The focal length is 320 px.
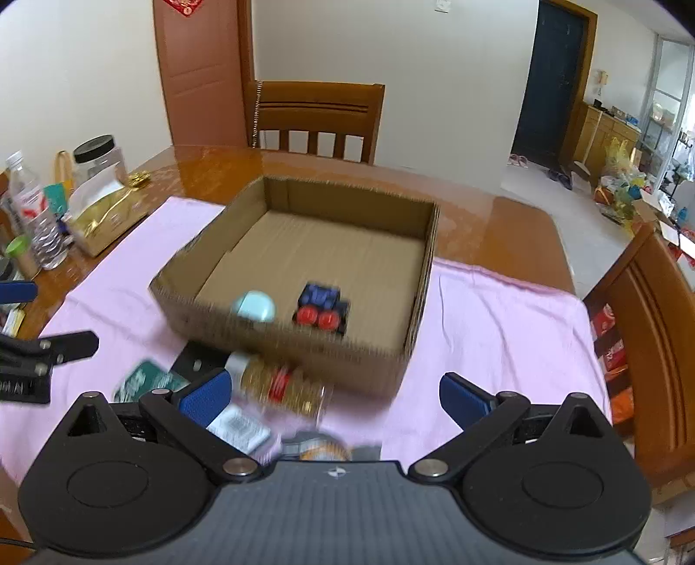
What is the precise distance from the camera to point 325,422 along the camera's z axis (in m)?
0.274

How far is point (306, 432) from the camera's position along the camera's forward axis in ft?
0.758

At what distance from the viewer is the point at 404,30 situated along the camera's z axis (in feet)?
4.525

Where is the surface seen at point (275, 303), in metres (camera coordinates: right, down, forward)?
(-0.066, 0.005, 0.346)

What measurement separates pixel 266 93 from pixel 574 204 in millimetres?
2742

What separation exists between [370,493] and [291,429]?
0.237 m

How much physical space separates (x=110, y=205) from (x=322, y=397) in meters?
0.469

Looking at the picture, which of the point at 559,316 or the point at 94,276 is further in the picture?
the point at 94,276

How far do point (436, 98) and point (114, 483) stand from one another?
7.004 feet

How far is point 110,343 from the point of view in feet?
1.040

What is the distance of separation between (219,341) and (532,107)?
3978 millimetres

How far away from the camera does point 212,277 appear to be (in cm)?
36.9

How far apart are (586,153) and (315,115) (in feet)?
11.030

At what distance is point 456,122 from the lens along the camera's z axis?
1.704m

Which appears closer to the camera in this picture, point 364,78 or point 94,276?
point 94,276

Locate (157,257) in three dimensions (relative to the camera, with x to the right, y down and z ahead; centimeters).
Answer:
(-26.1, -6.0, 41.9)

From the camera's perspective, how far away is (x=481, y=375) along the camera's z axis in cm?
30.2

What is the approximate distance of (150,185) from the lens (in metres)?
0.581

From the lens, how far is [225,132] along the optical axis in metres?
1.890

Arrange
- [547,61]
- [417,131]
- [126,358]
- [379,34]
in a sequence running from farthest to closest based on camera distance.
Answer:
[547,61], [417,131], [379,34], [126,358]

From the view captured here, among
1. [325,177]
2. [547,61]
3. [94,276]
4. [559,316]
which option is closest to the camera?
[559,316]

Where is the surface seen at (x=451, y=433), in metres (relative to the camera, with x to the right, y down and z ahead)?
(0.105, 0.122, 0.263)

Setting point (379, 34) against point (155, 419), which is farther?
point (379, 34)
